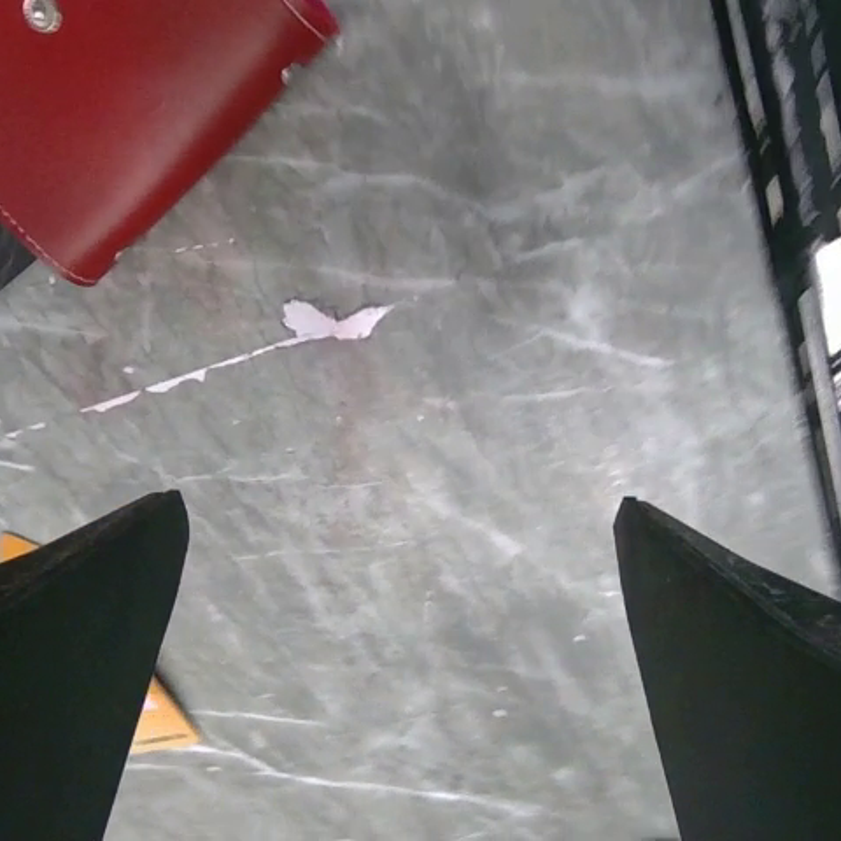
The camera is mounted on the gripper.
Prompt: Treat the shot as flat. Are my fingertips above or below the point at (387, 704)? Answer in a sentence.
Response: The fingertips appear above the point at (387, 704) in the shot.

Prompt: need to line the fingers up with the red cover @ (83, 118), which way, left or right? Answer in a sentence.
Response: I'm going with left.

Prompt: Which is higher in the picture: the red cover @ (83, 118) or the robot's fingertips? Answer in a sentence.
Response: In the picture, the red cover @ (83, 118) appears higher than the robot's fingertips.

